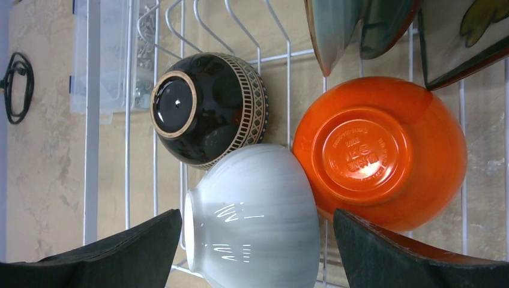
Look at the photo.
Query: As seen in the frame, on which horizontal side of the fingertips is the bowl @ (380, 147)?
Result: Right
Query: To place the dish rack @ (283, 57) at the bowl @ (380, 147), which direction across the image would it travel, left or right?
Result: Right
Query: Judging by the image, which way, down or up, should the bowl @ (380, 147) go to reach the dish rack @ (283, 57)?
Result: Up
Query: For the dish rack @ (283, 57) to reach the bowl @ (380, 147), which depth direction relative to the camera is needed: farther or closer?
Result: Closer
